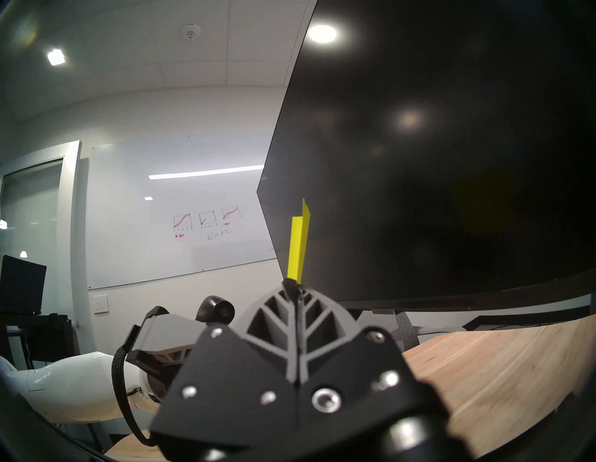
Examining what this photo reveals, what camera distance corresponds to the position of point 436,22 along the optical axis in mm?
124

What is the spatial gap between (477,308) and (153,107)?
2.67 metres

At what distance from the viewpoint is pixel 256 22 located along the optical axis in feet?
5.43

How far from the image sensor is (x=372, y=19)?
0.17m

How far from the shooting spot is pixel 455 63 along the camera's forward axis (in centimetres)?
12.6

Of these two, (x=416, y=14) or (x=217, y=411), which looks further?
(x=416, y=14)

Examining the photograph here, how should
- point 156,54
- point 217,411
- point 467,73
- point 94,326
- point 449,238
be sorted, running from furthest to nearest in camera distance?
point 156,54, point 94,326, point 449,238, point 467,73, point 217,411

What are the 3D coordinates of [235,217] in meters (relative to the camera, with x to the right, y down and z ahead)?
(-0.503, -0.074, 1.894)

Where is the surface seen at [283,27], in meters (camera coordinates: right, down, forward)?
(-0.101, -1.741, 1.754)

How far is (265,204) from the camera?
2.111ft

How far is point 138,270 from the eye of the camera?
5.241 feet

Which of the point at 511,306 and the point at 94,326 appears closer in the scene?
the point at 511,306

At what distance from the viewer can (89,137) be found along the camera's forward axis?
1.77 metres

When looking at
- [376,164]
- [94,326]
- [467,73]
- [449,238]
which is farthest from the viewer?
[94,326]

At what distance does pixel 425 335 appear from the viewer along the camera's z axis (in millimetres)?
915

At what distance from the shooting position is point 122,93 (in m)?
1.94

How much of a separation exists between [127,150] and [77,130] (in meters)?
0.65

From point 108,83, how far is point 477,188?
2.83 meters

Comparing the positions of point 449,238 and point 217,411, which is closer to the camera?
point 217,411

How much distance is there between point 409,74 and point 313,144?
0.583 feet

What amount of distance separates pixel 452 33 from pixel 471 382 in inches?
20.63

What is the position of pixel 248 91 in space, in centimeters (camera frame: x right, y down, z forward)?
(-49.9, -144.4, 232.4)

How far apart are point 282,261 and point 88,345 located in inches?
72.54
